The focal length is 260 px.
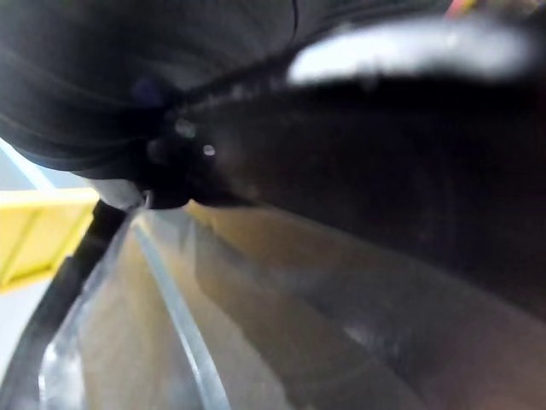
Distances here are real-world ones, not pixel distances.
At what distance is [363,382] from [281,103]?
11.3cm

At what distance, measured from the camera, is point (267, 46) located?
65 mm

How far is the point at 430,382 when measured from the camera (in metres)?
0.105

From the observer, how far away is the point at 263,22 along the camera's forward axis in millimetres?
59

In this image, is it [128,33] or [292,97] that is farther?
[292,97]

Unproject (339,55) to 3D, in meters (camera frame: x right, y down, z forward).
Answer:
(0.027, -0.059, 0.096)

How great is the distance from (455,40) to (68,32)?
153 mm

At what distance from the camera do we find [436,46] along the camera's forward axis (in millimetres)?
123

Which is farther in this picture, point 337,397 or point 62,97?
point 337,397

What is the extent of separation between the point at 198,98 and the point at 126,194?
0.036 meters

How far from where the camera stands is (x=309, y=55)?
0.290 ft

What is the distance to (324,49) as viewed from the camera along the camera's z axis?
0.296 feet

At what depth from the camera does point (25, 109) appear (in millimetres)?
47

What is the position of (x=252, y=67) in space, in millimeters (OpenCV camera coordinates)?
(-4, -46, 81)

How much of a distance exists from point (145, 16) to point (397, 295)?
106mm

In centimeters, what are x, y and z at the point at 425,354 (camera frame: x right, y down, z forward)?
(6.9, 6.1, 11.3)

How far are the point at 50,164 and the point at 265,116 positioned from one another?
0.060 metres

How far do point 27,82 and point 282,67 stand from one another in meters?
0.067

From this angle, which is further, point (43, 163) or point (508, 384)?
point (508, 384)

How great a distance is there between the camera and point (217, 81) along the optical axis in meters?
0.075

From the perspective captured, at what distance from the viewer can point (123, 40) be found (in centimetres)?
6.3
